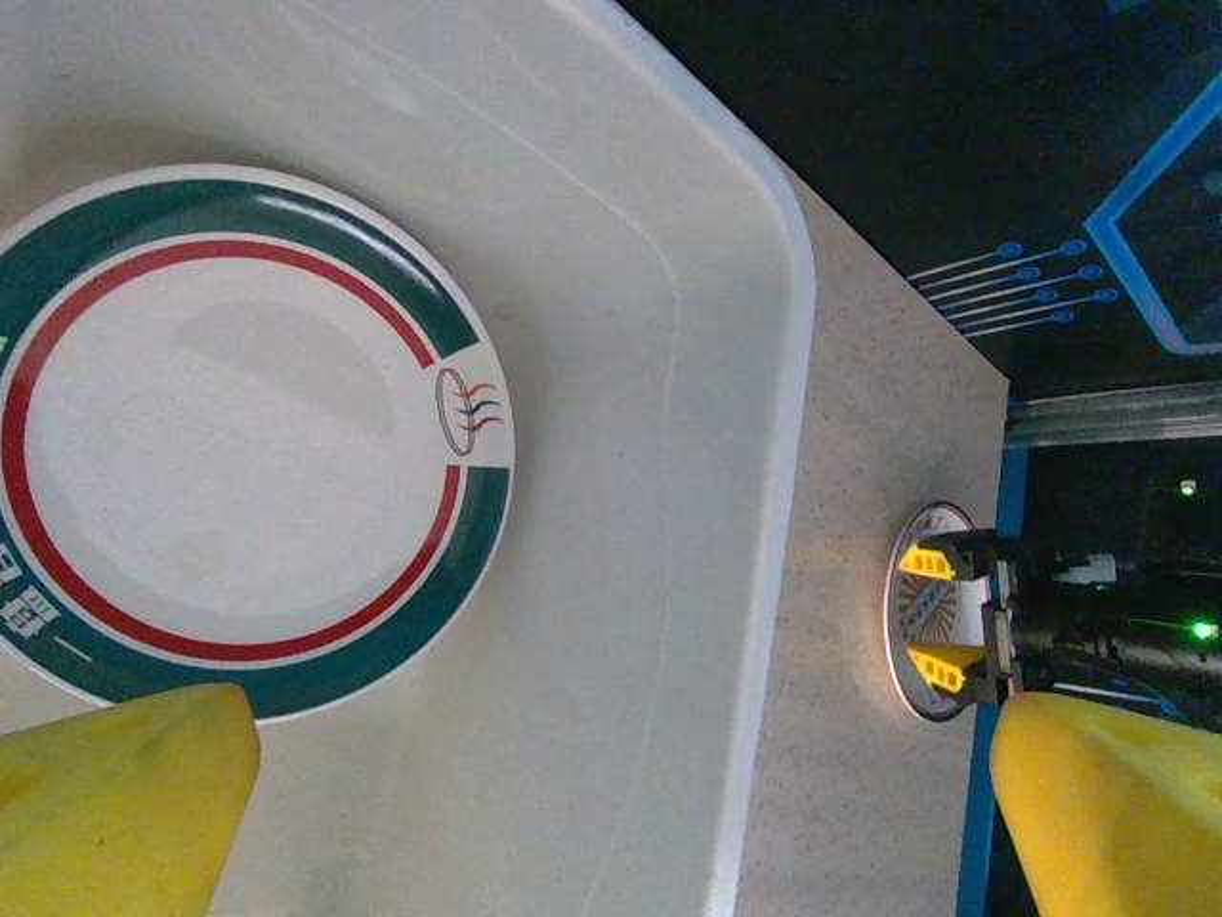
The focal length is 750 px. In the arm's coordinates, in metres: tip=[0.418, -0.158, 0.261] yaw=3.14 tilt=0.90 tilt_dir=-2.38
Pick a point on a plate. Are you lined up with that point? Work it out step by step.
Plate: at (256, 421)
Going straight down, the gripper lands at: (212, 608)
Gap right in the image ≈ 0.012 m
Gap up in the image ≈ 0.063 m
Image right, in the arm's axes = (cos(yaw), sin(yaw)) = (cos(3.14), sin(3.14)) = (-1.000, 0.002)
Image up, in the arm's axes = (-sin(yaw), cos(yaw)) = (-0.002, -1.000)
Move = gap right × image right + gap up × image up = 0.012 × (-1.000, 0.002) + 0.063 × (-0.002, -1.000) = (-0.012, -0.063) m
Goal = tip + move = (0.418, -0.158) + (-0.012, -0.063) = (0.406, -0.221) m
Length of the move = √((-0.012)² + (-0.063)²) = 0.064 m
Lined up (within 0.02 m)? 0.064 ≥ 0.02, so no
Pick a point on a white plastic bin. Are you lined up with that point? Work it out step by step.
White plastic bin: at (554, 765)
Going straight down, the gripper lands at: (212, 608)
Gap right in the image ≈ 0.096 m
Gap up in the image ≈ -0.055 m
Image right, in the arm's axes = (cos(yaw), sin(yaw)) = (cos(3.14), sin(3.14)) = (-1.000, 0.002)
Image up, in the arm's axes = (-sin(yaw), cos(yaw)) = (-0.002, -1.000)
Move = gap right × image right + gap up × image up = 0.096 × (-1.000, 0.002) + (-0.055) × (-0.002, -1.000) = (-0.096, 0.055) m
Goal = tip + move = (0.418, -0.158) + (-0.096, 0.055) = (0.322, -0.103) m
Length of the move = √((-0.096)² + 0.055²) = 0.111 m
Lined up (within 0.02 m)? 0.111 ≥ 0.02, so no
